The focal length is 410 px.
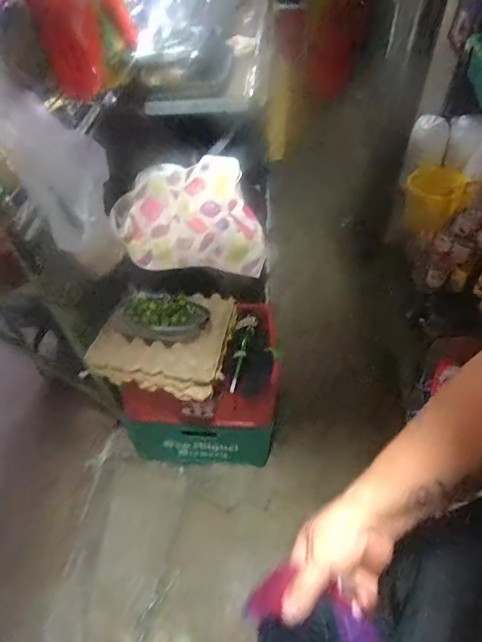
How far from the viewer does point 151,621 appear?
3.473 feet

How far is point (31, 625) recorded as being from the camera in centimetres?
117.9

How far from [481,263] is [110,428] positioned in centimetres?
138.6

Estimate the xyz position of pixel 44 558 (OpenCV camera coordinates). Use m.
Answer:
(-0.614, 0.743, 1.280)

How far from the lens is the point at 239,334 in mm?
1105

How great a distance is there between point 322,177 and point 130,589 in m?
1.570

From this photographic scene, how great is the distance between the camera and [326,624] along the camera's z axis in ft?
1.271

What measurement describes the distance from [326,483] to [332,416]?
0.730 feet

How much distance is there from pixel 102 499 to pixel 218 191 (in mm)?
1039

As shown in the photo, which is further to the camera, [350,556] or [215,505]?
[215,505]

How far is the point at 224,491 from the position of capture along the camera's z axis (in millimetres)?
1283

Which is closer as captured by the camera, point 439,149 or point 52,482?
point 439,149

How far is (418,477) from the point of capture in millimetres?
388

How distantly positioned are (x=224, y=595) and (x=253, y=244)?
0.953 m

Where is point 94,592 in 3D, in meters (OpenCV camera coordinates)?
(-0.397, 0.737, 1.111)

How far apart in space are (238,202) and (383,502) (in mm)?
821

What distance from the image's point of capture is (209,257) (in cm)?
99.7

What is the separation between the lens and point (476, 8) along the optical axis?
108.1 cm

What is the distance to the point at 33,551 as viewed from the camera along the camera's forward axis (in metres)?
1.297

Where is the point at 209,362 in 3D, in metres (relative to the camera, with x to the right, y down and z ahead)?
(-0.083, 0.111, 1.094)

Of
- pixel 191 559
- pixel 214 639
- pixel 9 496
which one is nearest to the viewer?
pixel 214 639

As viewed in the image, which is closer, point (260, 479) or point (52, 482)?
point (260, 479)

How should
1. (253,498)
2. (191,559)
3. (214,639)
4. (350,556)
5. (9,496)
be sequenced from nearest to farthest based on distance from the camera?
(350,556) < (214,639) < (191,559) < (253,498) < (9,496)
